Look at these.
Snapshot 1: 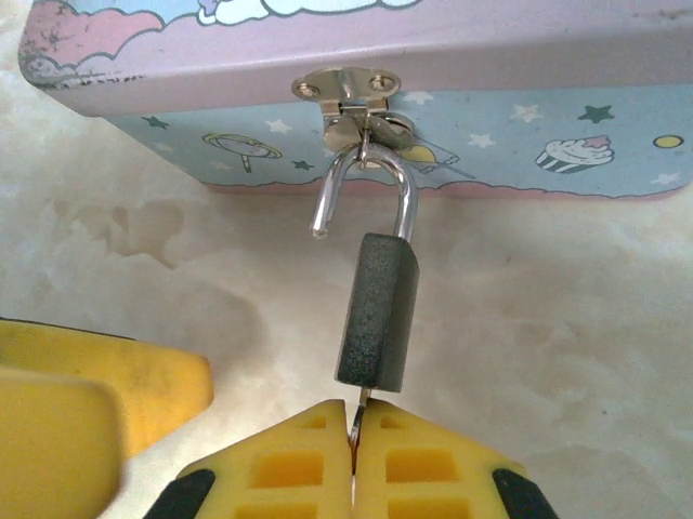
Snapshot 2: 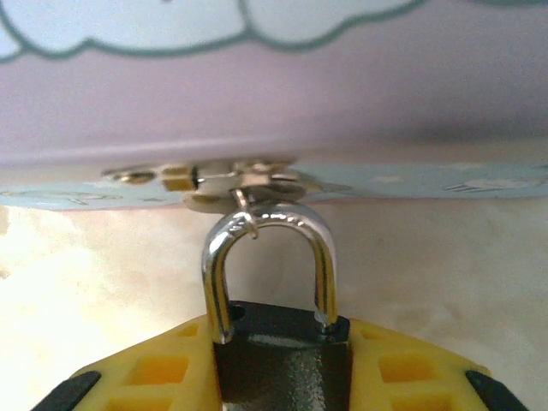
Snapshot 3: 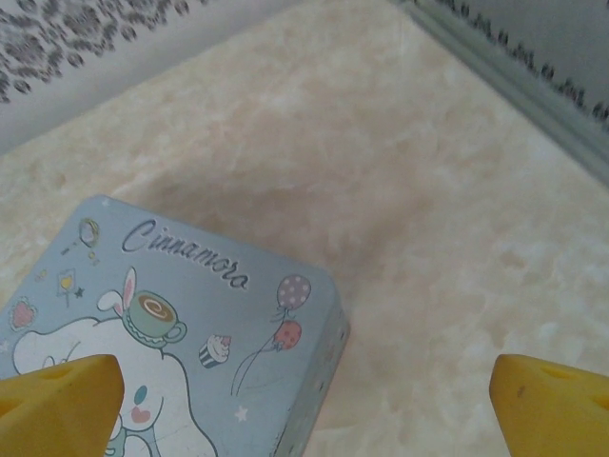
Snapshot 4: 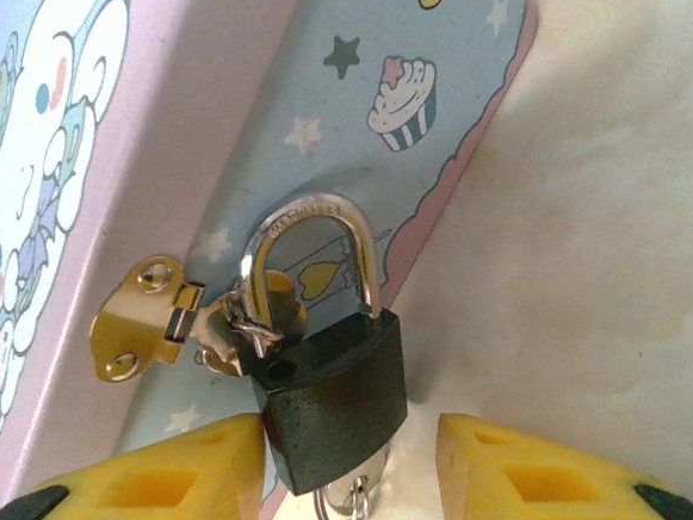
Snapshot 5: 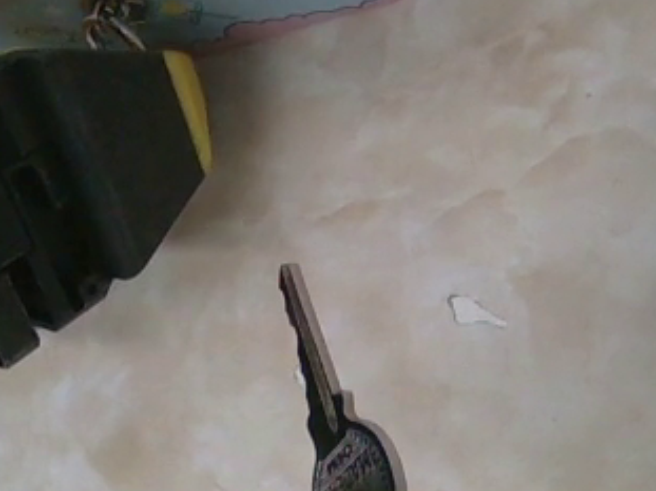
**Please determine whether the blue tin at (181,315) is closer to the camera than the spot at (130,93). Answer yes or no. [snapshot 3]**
Yes

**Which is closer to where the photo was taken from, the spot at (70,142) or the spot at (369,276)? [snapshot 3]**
spot at (369,276)

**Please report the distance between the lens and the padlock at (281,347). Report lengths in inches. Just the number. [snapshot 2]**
2.8

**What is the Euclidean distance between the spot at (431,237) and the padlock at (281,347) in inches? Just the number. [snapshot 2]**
2.1

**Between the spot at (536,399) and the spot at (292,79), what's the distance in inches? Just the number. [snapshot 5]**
5.0

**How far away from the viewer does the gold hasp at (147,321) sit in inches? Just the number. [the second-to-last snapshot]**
3.0

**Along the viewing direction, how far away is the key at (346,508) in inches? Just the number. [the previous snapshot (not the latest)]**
4.3

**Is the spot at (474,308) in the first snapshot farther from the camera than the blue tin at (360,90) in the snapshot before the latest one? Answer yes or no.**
Yes

